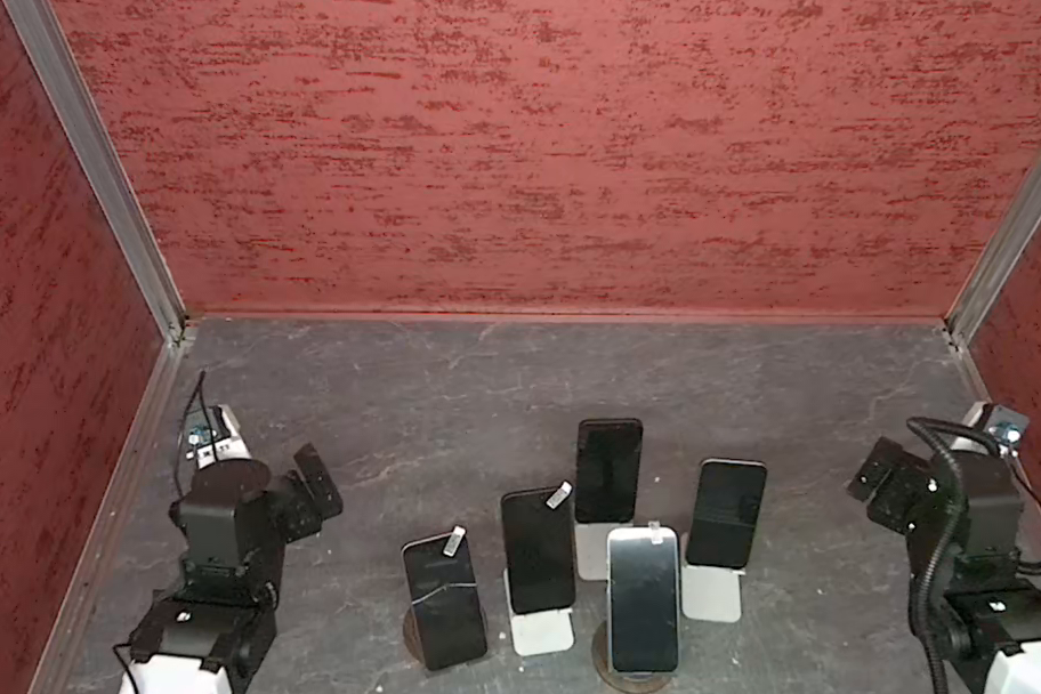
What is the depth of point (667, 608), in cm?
85.0
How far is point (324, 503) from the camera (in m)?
0.764
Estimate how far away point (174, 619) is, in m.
0.586
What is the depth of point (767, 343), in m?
1.214
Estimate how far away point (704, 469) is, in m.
0.868
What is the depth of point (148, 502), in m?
1.038
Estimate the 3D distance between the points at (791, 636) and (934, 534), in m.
0.351
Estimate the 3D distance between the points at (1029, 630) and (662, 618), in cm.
34.8
